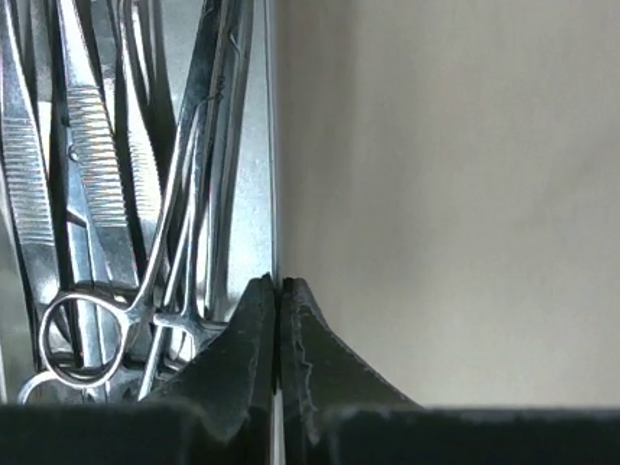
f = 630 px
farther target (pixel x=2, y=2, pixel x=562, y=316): pixel x=562, y=316
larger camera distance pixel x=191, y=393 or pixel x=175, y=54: pixel x=175, y=54
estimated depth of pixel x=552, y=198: 17 cm
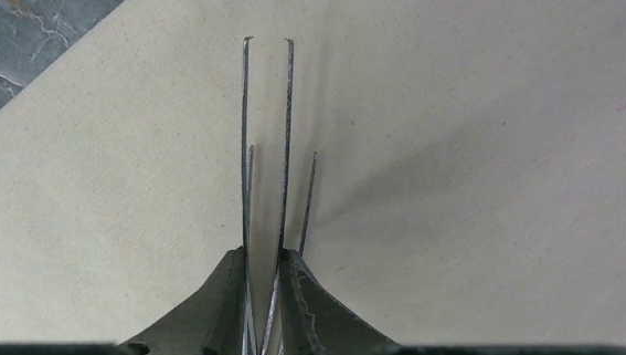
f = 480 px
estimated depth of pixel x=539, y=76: 15 cm
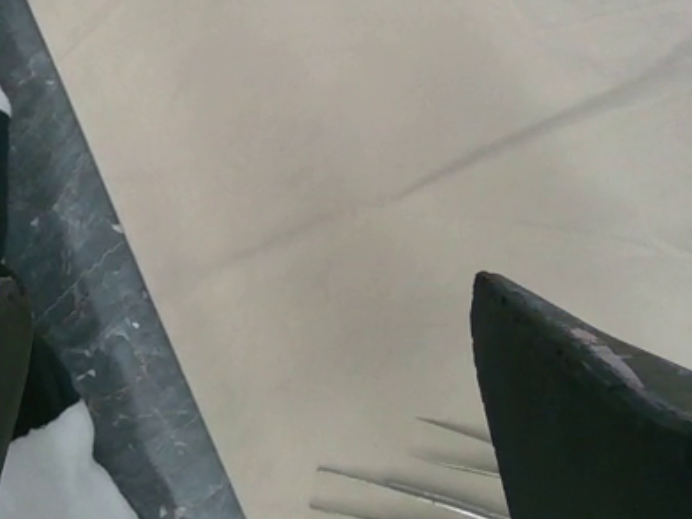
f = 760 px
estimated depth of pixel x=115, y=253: 38 cm
